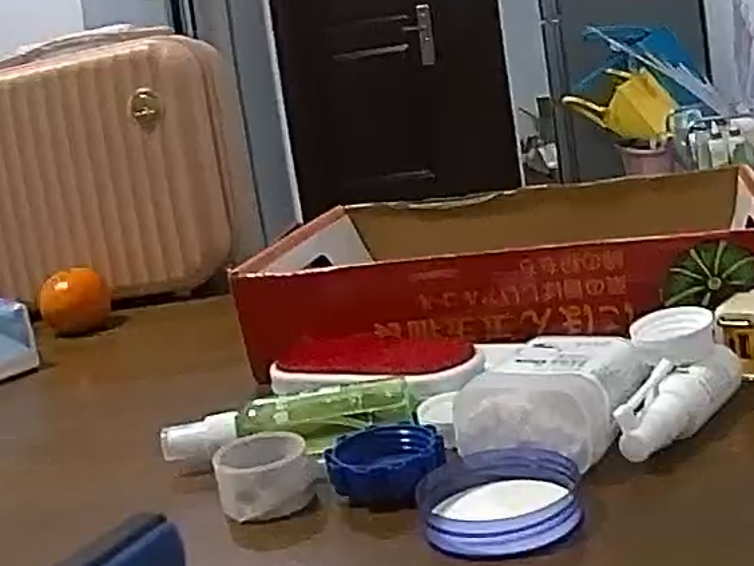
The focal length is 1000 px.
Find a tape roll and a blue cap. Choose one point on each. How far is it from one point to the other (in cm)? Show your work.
Tape roll: at (264, 477), depth ≈ 42.3 cm
Blue cap: at (384, 463), depth ≈ 45.0 cm
Offset across the image ≈ 5.0 cm
Depth offset = 45.0 - 42.3 = 2.7 cm
Straight-line distance = sqrt(offset across the image^2 + depth offset^2) = sqrt(5.0^2 + 2.7^2) = 5.7 cm
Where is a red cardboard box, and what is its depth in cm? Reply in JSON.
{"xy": [497, 269], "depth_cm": 57.4}
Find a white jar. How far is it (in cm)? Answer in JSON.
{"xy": [531, 410], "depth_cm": 43.4}
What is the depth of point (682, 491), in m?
0.409
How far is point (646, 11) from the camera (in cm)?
334.4
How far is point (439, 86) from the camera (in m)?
5.156
